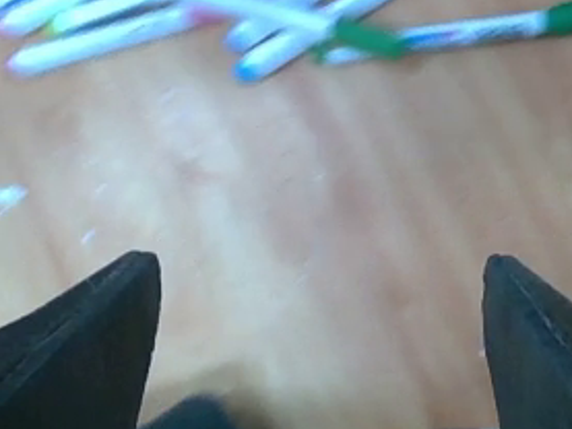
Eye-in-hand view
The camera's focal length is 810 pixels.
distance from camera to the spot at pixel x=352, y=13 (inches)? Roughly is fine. 14 in
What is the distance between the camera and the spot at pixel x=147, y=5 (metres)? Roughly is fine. 0.37 m
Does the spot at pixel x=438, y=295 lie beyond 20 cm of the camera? yes
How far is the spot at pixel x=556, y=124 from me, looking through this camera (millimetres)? 333 mm
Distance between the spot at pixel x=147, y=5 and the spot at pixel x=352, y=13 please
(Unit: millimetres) 96 mm
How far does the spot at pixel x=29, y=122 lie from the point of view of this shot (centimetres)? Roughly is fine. 39 cm
